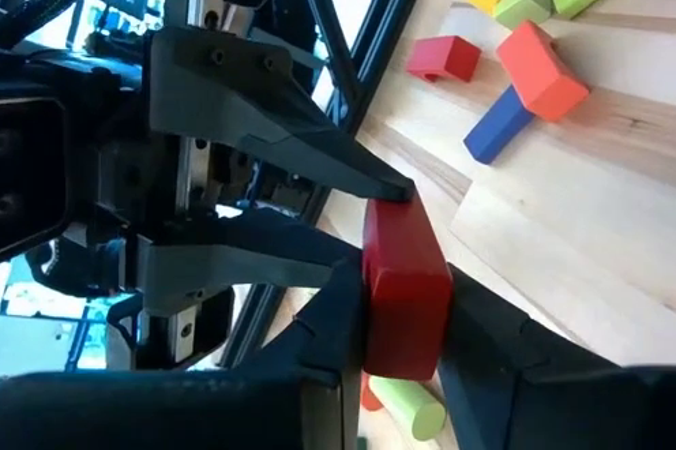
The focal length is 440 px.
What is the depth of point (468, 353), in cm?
7.5
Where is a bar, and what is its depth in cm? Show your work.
Location: (402, 291)
Edges: (368, 287), (452, 286)
Size in pixels = √((452 − 368)² + (287 − 286)²) = 84 px
Actual size ≈ 1.6 cm
Distance from the camera = focal length × actual size / size in pixels = 440 × 1.6 / 84 = 8.4 cm
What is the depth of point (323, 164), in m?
0.13
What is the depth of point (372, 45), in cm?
50.7
